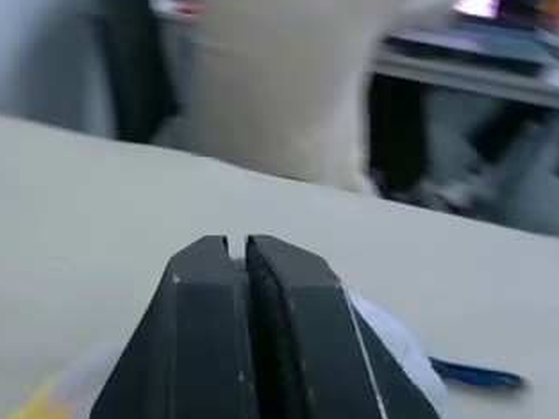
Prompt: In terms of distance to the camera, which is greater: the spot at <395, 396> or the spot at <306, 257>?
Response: spot at <306, 257>

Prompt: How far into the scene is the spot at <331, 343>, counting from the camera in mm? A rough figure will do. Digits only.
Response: 69

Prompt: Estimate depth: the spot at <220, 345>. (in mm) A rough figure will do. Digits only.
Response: 67

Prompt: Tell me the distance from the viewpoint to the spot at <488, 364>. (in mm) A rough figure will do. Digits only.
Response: 487

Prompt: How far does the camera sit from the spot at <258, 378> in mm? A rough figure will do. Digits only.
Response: 73

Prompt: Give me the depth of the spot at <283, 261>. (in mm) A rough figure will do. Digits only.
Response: 84

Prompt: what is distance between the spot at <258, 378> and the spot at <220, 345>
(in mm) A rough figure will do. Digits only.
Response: 8

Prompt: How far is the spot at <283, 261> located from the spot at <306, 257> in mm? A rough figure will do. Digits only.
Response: 5

